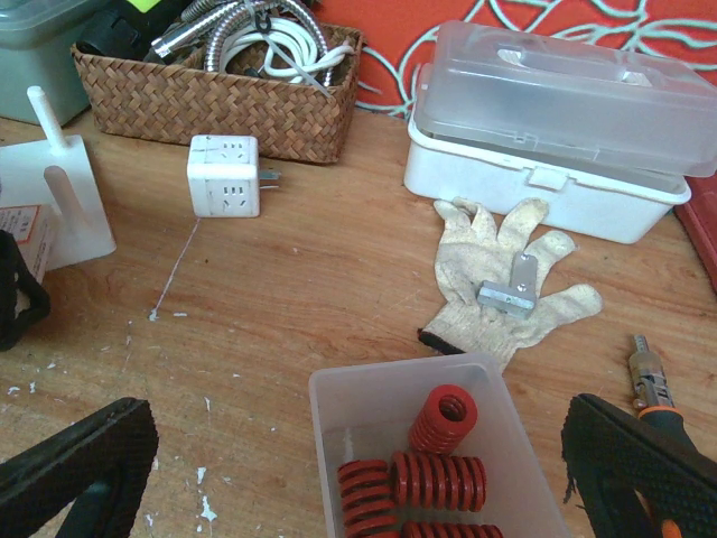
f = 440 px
Q: Is the target, the work glove located at (x=476, y=252), left or right of where the fingers are?
A: Right
Q: Would a move to the left bring the gripper in line with the wicker basket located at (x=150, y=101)?
A: Yep
Q: Is the metal bracket located at (x=517, y=299) at a distance of less than 20 centimetres from the tips of the gripper fingers?
A: Nope
Q: What depth would a depth sensor at the camera report for the white box located at (x=366, y=406) in cm? Roughly is fine.
A: Around 27 centimetres
